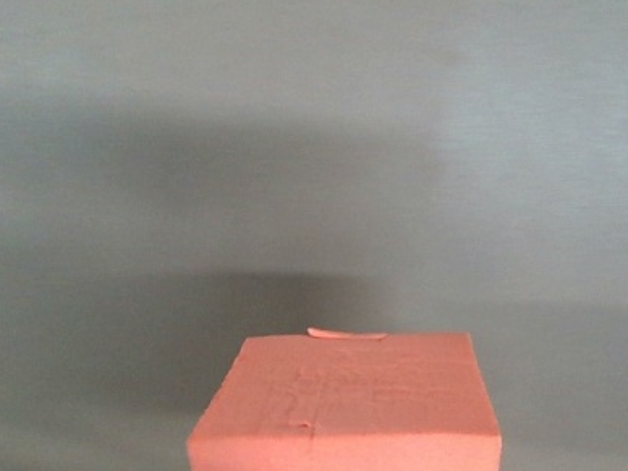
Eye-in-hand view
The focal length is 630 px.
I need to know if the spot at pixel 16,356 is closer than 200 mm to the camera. No.
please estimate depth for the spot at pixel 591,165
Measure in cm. 26
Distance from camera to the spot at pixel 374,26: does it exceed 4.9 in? Yes.
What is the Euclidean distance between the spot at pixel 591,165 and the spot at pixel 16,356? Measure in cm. 27
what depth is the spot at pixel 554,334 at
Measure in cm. 27
